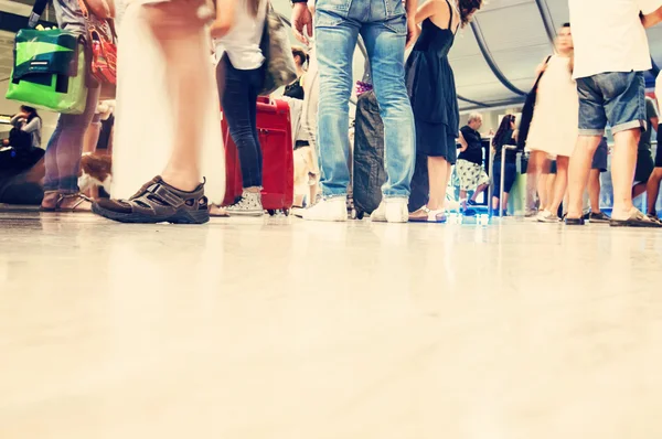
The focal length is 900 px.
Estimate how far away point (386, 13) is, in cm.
443.8
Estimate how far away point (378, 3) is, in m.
4.424
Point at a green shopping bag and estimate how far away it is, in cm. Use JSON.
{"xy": [49, 71], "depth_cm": 481.0}
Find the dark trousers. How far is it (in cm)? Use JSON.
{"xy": [243, 118], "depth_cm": 480.2}
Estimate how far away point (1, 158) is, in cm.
565.9
